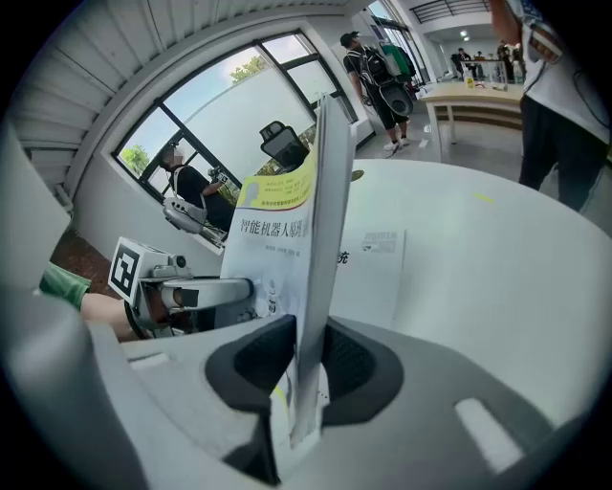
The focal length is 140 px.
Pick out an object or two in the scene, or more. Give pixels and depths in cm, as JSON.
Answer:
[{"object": "book", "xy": [272, 243], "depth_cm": 15.6}]

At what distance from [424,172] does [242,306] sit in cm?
41.1

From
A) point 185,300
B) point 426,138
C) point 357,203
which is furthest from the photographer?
point 426,138

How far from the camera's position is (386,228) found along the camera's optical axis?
8.80 inches

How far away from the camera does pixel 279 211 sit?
15.6cm

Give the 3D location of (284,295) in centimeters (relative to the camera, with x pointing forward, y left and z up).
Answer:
(14.0, 2.4, -5.1)

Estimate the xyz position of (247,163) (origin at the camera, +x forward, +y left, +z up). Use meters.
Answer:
(1.815, 0.869, 1.172)

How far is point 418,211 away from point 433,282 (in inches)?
5.07

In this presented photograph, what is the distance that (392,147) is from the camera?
5.508ft

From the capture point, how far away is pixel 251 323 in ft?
0.247

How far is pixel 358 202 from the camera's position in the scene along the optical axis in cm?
30.7

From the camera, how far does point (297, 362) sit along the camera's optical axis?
0.077m

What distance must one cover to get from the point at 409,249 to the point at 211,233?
2339 mm

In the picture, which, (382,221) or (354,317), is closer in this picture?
(354,317)

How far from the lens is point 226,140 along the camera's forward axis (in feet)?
5.065

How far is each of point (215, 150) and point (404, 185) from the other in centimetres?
223.6

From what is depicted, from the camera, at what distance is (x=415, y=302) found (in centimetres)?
14.3
